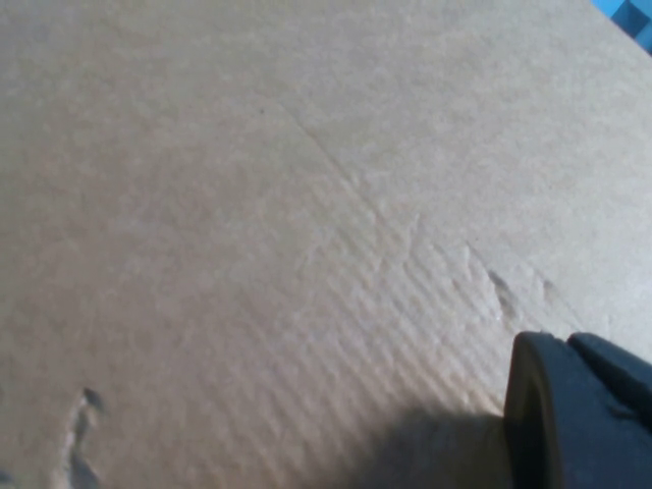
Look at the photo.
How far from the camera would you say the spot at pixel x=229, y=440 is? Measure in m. The depth is 0.103 metres.
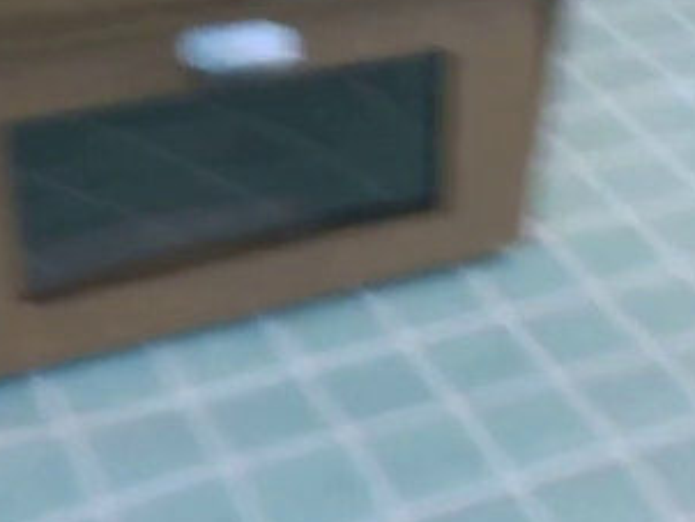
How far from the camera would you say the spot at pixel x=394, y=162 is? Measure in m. The depth is 0.530 metres.
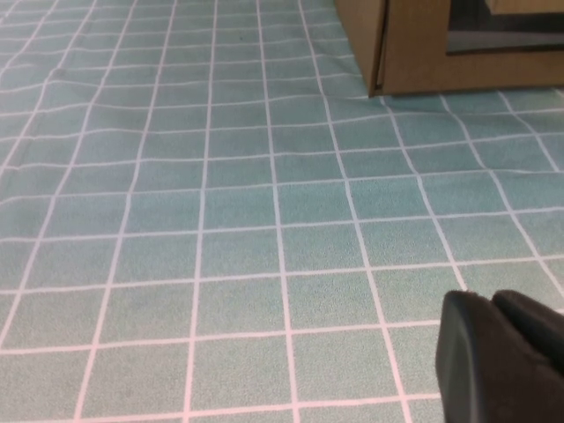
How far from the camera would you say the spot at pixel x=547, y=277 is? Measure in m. The depth is 0.281 metres.
